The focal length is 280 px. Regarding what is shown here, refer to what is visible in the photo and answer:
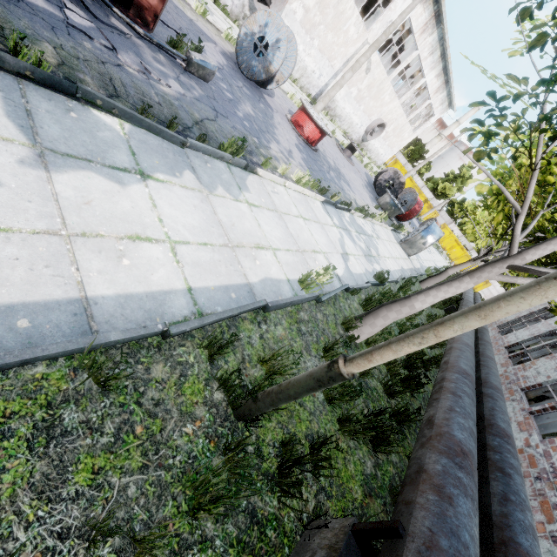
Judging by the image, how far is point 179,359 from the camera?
2.54 meters

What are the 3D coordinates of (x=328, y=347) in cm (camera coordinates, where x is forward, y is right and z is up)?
(420, 76, -104)

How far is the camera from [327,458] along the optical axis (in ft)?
9.37

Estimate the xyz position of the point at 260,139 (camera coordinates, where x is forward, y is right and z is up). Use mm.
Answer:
(7680, -492, 3828)

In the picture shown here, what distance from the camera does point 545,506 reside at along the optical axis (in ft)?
18.0

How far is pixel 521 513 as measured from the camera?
119 inches

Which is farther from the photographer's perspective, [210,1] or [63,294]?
[210,1]

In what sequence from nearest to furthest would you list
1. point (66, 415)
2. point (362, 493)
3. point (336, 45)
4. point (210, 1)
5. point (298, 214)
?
1. point (66, 415)
2. point (362, 493)
3. point (298, 214)
4. point (210, 1)
5. point (336, 45)

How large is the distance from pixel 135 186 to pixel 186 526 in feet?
10.8

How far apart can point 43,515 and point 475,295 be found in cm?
2825

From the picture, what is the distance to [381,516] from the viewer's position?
130 inches

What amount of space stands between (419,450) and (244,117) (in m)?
8.24

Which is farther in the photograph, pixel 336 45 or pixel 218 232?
pixel 336 45

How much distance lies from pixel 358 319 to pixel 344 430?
2.08 m

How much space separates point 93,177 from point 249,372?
104 inches

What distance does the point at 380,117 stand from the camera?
27750 millimetres

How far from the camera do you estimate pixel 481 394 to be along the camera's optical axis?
574 cm

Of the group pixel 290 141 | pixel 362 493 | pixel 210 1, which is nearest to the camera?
pixel 362 493

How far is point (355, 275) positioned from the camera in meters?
7.32

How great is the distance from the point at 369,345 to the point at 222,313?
140 inches

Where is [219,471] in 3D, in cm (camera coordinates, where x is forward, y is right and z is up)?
(207, -44, -143)

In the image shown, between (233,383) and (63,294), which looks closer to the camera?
(63,294)

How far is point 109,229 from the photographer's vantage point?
273 centimetres
